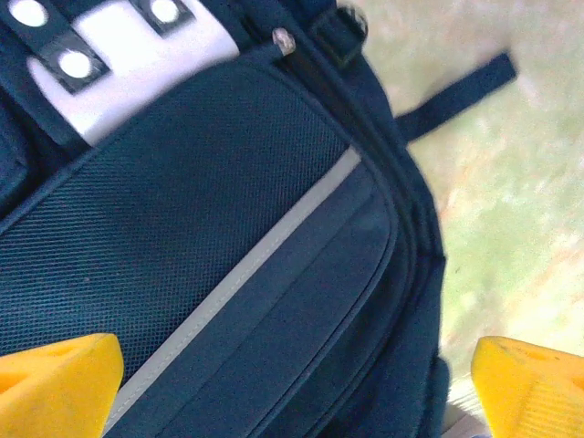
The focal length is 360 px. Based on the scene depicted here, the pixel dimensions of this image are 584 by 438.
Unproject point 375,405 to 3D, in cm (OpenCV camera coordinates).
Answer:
(4.5, 10.1, 19.2)

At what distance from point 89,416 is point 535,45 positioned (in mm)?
391

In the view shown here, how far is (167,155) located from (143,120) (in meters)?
0.02

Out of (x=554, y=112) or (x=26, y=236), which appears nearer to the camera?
(x=26, y=236)

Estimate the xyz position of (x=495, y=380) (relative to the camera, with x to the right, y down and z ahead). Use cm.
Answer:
(4.8, 3.8, 8.3)

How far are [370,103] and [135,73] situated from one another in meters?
0.14

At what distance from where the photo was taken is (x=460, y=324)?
260 mm

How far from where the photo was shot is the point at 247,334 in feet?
0.59

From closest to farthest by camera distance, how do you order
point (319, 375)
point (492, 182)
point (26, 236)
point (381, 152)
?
point (26, 236)
point (319, 375)
point (381, 152)
point (492, 182)

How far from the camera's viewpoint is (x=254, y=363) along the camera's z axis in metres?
0.18

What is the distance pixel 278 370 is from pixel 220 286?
0.05 m

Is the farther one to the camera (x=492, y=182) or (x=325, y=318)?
(x=492, y=182)

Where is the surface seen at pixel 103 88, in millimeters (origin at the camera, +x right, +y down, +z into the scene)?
(-98, -68, 185)

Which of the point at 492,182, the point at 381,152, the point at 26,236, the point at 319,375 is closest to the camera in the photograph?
the point at 26,236

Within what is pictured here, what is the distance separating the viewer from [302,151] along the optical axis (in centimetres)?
20.3

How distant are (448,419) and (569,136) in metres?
0.25

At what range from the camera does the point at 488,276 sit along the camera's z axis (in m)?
0.27

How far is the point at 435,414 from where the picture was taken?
193mm

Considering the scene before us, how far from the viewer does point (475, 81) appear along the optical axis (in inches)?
10.87

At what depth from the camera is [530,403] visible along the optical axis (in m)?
0.07

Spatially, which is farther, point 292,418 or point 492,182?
point 492,182

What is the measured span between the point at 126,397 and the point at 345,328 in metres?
0.11

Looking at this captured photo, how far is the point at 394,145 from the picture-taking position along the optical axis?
0.763 ft
